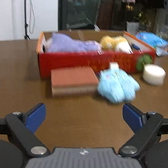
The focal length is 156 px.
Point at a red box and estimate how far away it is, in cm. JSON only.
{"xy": [96, 61], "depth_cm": 37.9}
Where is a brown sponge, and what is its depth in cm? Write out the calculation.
Location: (73, 80)
Edge pixels: (51, 83), (97, 78)
Size in pixels = √((97 - 51)² + (83 - 78)²) = 46 px
Actual size ≈ 9.8 cm
Distance = focal length × actual size / size in pixels = 156 × 9.8 / 46 = 33.2 cm
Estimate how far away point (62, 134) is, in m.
0.23
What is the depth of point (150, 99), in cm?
31.8
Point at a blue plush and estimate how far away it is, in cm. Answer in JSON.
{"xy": [116, 86], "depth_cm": 31.1}
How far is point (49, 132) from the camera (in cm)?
22.9
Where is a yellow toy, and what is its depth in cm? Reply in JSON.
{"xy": [113, 43], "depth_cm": 53.4}
